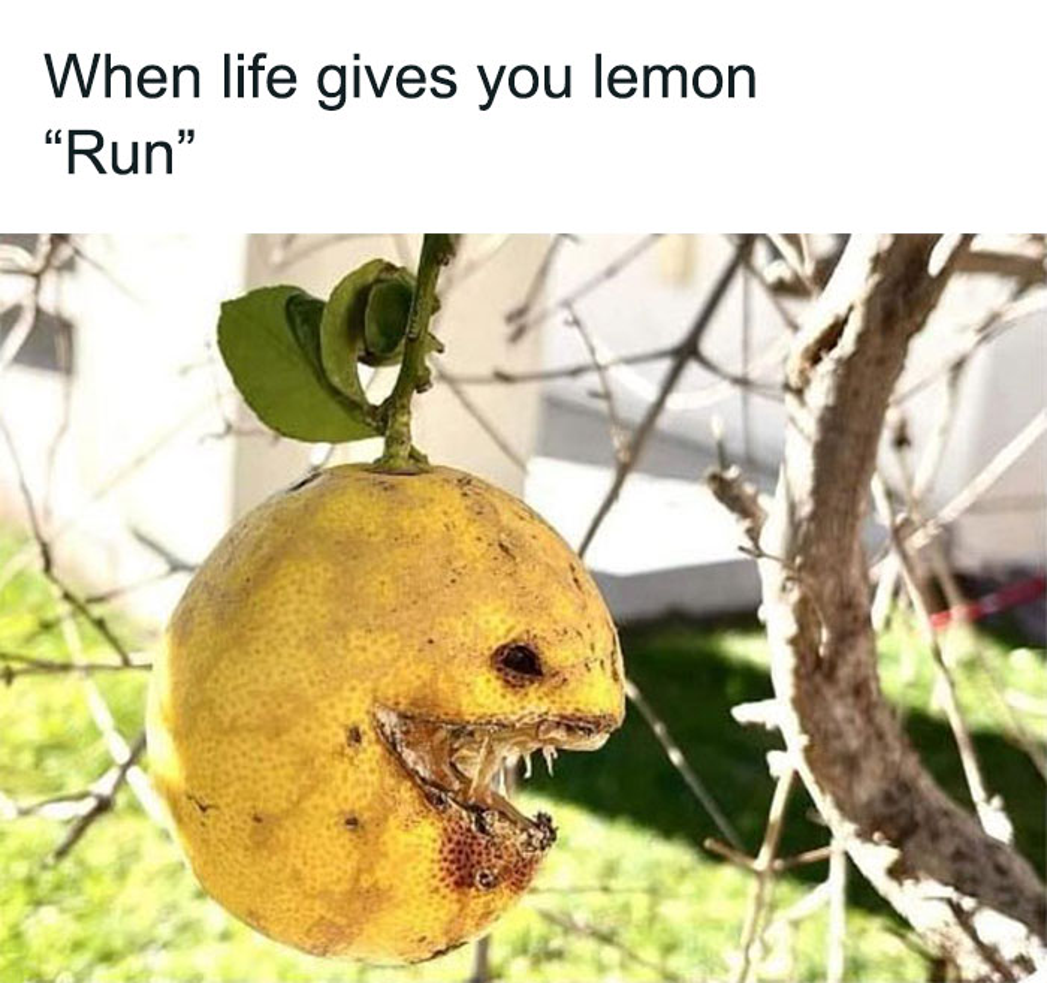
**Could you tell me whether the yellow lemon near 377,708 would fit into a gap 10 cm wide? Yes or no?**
yes

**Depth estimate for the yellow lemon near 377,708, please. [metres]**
Close to 0.422 m.

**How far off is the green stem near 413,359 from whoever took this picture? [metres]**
0.443 m, roughly.

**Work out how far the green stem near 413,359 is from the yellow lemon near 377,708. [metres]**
I'd say 0.059 m.

